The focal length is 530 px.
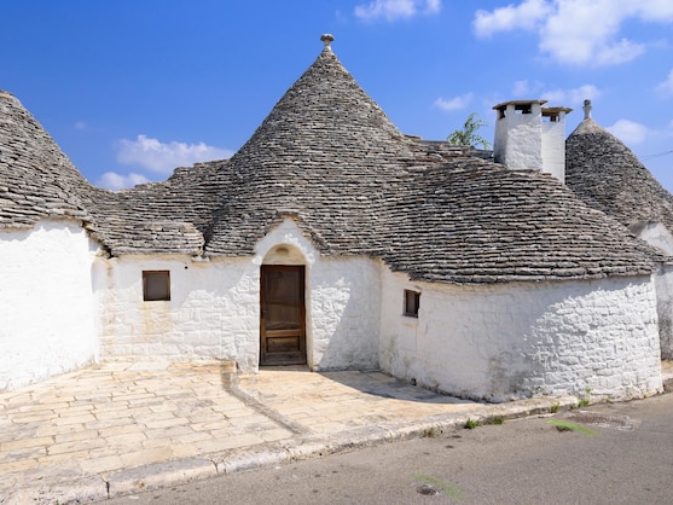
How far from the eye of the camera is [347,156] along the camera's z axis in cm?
1258

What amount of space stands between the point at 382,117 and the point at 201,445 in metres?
9.98

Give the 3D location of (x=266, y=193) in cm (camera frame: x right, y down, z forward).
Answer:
(-152, -128, 1149)

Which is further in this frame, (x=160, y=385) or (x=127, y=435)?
(x=160, y=385)

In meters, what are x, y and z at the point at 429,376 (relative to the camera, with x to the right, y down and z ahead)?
(1.68, 2.23, 9.43)

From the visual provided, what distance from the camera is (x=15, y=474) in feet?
18.9

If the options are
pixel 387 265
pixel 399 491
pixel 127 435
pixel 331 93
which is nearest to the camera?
pixel 399 491

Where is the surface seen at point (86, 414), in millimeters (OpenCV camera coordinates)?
(-3654, 2375, 7780)

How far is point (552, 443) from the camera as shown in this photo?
6876mm

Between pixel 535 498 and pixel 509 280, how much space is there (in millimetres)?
3680

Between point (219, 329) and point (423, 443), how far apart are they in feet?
17.8

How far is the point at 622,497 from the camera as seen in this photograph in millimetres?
5372

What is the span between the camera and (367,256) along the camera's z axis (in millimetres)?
11096

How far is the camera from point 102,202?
1215 centimetres

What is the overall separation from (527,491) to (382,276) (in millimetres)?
6065

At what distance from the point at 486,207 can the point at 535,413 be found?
155 inches

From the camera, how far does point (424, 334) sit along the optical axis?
9.58 meters

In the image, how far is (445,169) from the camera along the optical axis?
12.1 metres

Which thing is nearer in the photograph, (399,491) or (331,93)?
(399,491)

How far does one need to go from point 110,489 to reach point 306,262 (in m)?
6.22

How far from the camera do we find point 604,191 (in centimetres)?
1539

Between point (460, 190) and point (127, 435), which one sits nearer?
point (127, 435)

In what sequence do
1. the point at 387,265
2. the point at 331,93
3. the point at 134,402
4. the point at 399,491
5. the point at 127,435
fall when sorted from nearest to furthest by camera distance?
the point at 399,491, the point at 127,435, the point at 134,402, the point at 387,265, the point at 331,93
